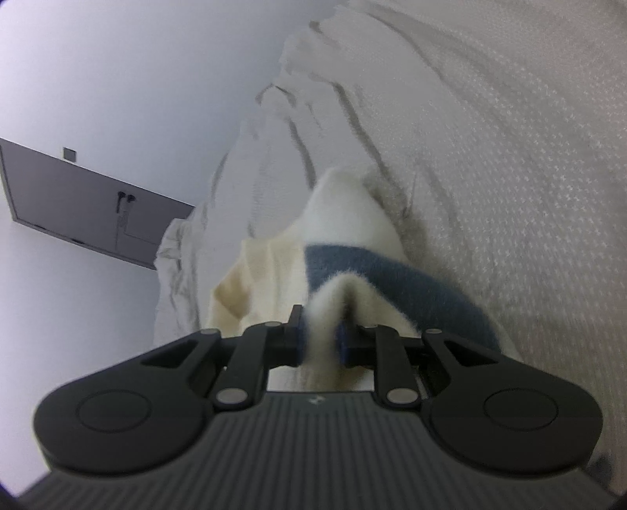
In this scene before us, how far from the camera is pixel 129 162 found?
4.045 ft

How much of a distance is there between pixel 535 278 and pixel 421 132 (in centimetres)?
13.4

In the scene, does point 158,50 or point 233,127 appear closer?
point 158,50

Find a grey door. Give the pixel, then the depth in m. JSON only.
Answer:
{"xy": [78, 204], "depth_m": 1.390}

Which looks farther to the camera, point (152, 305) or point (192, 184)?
point (152, 305)

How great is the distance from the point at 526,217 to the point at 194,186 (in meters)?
1.572

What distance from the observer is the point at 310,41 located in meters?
0.424

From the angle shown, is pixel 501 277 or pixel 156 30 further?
pixel 156 30

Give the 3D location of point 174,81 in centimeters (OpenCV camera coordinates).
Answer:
(-58.0, -67.0, 93.0)

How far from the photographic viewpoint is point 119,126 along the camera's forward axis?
3.409ft

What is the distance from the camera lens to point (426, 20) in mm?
210

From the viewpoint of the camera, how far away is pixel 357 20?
324 mm

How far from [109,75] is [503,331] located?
140.6 centimetres

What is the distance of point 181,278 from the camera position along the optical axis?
70.2 cm

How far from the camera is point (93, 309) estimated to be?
1658 millimetres

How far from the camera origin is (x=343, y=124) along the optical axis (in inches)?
11.10

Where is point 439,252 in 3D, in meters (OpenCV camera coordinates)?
(0.070, 0.002, 0.162)

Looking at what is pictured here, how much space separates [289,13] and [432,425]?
113.0 cm
